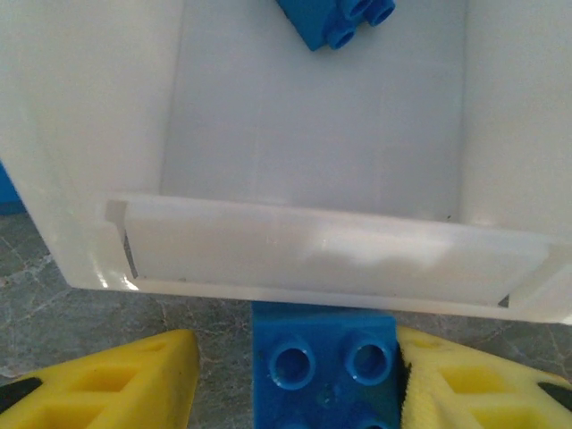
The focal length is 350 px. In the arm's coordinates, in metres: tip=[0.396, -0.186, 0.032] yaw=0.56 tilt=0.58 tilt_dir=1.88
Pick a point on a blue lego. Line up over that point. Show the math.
Blue lego: pixel (324, 366)
Where the gripper would land: (286, 345)
Gap right in the picture: about 0.006 m
Gap up in the picture: about 0.000 m
Picture right, in the arm's axes = (cos(yaw), sin(yaw)) = (cos(0.56), sin(0.56)) = (0.847, 0.531)
Picture up, in the arm's axes = (-sin(yaw), cos(yaw)) = (-0.531, 0.847)
Move = gap right * picture right + gap up * picture up = 0.006 * (0.847, 0.531) + 0.000 * (-0.531, 0.847) = (0.005, 0.003) m
New position = tip + move = (0.396, -0.186) + (0.005, 0.003) = (0.401, -0.183) m
Length of the move = sqrt(0.005^2 + 0.003^2) = 0.006 m
Lined up before the move (within 0.02 m)? 0.006 < 0.02, so yes
